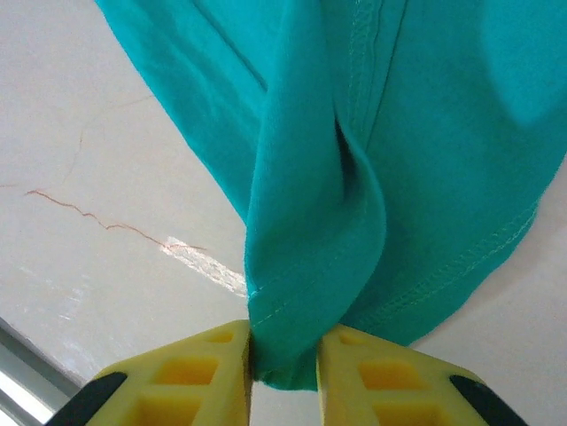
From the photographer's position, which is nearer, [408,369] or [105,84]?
[408,369]

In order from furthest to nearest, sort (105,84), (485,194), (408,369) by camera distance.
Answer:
(105,84), (485,194), (408,369)

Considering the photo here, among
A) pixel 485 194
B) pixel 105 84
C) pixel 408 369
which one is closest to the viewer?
pixel 408 369

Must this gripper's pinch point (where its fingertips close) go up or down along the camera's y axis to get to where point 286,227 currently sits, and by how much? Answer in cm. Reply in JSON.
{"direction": "up", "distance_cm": 3.0}

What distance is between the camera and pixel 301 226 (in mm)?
90

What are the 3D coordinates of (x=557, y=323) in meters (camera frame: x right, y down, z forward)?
(0.082, 0.033, 0.102)

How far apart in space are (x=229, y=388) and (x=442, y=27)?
105mm

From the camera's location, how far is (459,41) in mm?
96

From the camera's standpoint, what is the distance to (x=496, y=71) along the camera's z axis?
9.4cm

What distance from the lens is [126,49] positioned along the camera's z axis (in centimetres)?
13.5

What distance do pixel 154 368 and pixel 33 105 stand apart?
15.2 cm

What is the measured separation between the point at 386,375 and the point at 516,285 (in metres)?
0.060

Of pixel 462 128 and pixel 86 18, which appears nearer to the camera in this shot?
pixel 462 128

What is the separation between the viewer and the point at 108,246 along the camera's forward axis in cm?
14.9

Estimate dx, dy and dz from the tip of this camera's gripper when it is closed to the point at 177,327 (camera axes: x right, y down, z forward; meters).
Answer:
(-0.044, 0.012, 0.046)

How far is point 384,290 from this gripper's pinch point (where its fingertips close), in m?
0.032

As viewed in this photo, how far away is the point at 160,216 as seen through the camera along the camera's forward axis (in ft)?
0.462

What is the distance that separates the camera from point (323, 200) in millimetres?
94

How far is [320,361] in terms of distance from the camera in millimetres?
85

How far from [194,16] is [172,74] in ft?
0.074

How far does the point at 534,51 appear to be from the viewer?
91mm

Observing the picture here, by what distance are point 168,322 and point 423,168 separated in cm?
11.2

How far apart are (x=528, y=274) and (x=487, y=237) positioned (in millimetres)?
21

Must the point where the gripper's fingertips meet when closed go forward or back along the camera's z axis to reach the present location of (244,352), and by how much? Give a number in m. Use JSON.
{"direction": "back", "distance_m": 0.020}

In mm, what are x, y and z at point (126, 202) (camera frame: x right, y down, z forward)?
(-65, -4, 146)

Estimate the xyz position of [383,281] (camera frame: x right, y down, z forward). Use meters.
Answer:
(0.030, 0.020, 0.103)

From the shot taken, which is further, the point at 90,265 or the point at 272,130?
the point at 90,265
